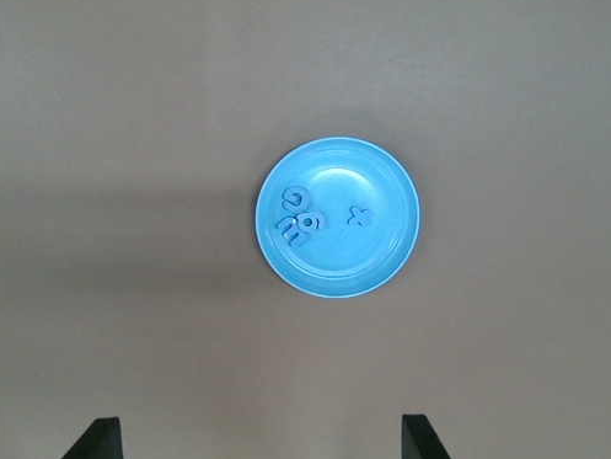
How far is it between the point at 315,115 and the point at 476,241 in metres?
0.26

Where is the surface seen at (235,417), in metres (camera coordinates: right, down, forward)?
(-0.099, 0.266, 0.658)

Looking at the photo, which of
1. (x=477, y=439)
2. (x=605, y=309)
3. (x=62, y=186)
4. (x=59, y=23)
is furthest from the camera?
(x=477, y=439)

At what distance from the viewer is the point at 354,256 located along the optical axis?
605mm

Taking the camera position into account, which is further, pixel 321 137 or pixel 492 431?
pixel 492 431

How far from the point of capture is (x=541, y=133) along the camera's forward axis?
58.0cm

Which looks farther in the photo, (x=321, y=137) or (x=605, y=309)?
(x=605, y=309)

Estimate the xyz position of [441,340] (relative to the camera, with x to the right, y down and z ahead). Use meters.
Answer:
(0.183, 0.149, 0.636)

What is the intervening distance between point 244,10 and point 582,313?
571mm

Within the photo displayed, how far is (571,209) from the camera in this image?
0.60 meters

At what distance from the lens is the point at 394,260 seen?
595 mm

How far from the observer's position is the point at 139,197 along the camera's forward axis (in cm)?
58.9

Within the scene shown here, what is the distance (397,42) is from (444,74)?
66mm

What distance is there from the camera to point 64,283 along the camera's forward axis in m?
0.61

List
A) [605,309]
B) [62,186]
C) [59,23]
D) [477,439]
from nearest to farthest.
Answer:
[59,23] < [62,186] < [605,309] < [477,439]

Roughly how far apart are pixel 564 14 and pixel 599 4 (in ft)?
0.12

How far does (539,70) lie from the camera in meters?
0.56

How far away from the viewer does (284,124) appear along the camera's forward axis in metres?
0.57

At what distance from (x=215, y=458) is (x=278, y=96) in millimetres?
510

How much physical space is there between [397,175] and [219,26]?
0.27 meters

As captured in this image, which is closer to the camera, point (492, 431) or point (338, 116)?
point (338, 116)

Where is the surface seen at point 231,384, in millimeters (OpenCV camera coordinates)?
(-102, 215, 647)

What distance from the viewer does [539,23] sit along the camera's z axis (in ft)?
1.82
